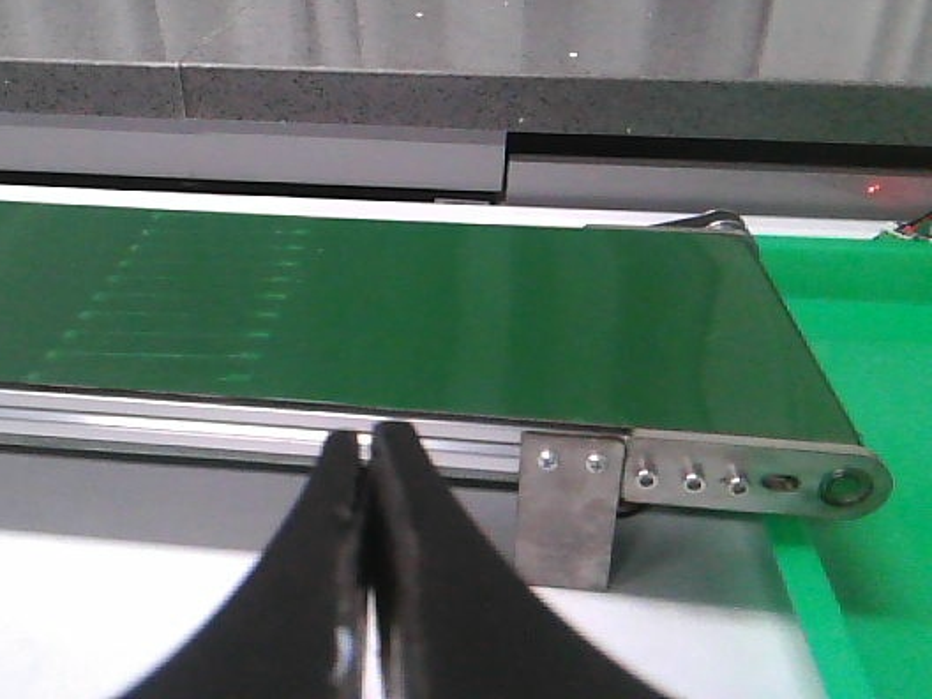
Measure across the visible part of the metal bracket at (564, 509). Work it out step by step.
Physical size: about 3.3 cm
Opposite edges: (518, 507), (615, 513)
Size in the image = sqrt((615 - 518)^2 + (513 - 507)^2) = 97 px
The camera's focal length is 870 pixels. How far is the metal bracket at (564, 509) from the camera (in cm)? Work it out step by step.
Depth = focal length * physical size / size in the image = 870 * 3.3 / 97 = 29.6 cm
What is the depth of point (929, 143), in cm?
54.2
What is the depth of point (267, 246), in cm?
41.0
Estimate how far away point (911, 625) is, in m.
0.301
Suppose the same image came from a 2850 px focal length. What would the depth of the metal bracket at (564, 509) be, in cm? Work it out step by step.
Depth = focal length * physical size / size in the image = 2850 * 3.3 / 97 = 97.0 cm
